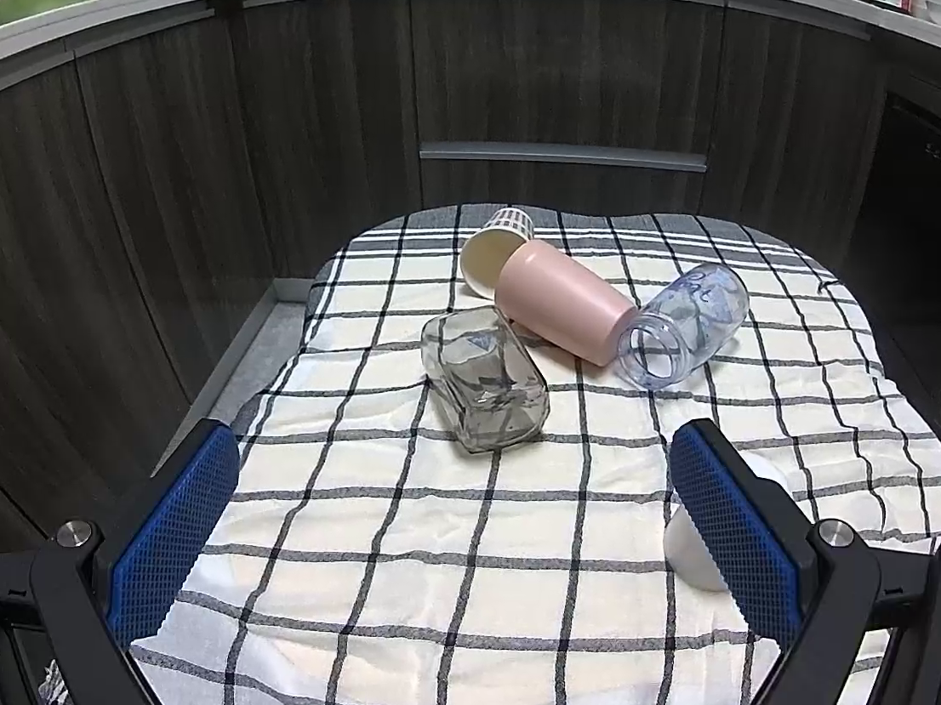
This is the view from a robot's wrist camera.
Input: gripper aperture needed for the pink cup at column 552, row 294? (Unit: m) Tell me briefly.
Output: The pink cup at column 552, row 294 measures 0.068 m across.
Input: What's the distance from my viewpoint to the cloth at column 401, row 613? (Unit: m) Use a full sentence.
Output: The distance between the lens and the cloth at column 401, row 613 is 0.248 m.
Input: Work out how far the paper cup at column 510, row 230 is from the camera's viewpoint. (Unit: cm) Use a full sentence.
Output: From the viewpoint of this photo, the paper cup at column 510, row 230 is 47.4 cm away.
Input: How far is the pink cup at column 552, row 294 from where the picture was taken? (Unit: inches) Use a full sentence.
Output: The pink cup at column 552, row 294 is at a depth of 16.4 in.
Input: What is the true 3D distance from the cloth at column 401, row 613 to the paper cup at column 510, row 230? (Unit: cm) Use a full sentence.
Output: Measured point to point, the cloth at column 401, row 613 and the paper cup at column 510, row 230 are 33.3 cm apart.
